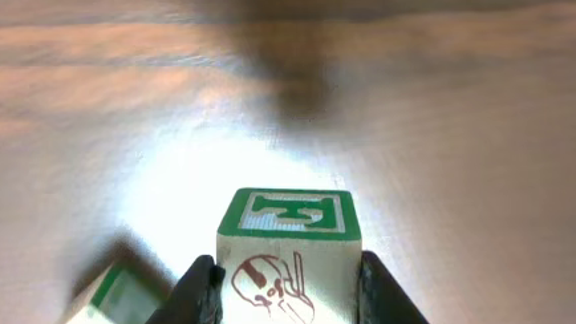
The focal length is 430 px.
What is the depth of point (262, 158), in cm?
15.9
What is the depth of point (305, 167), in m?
0.16
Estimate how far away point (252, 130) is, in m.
0.16
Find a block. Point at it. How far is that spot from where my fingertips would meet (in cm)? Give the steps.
Where the fingertips would meet: pixel (279, 291), depth ~ 9.5 cm
Block: pixel (288, 235), depth ~ 8.8 cm
Forward = object depth - fingertip depth = 8.8 - 9.5 = -0.7 cm
Right of the fingertips ~ 0.2 cm
Down from the fingertips ~ -1.4 cm
Straight-line distance = sqrt(forward**2 + right**2 + down**2) = sqrt((-0.7)**2 + 0.2**2 + (-1.4)**2) = 1.6 cm
